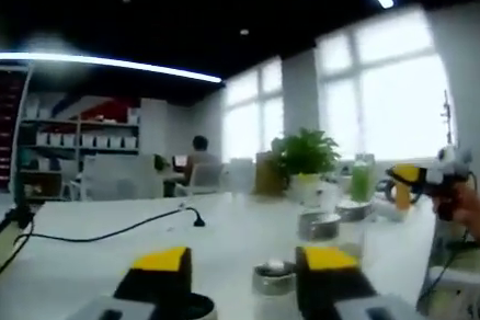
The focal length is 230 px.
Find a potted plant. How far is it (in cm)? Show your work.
Position in the image: (306, 155)
Opposite edges: (282, 177), (324, 132)
Span in pixels = √((324 − 282)² + (177 − 132)²) = 62 px
Actual span ≈ 32.1 cm
Distance from the camera = focal length × actual span ÷ span in pixels = 230 × 32.1 ÷ 62 = 119.1 cm
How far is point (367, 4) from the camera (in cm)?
225.1
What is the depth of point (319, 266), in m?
0.079
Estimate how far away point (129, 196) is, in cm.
139.1
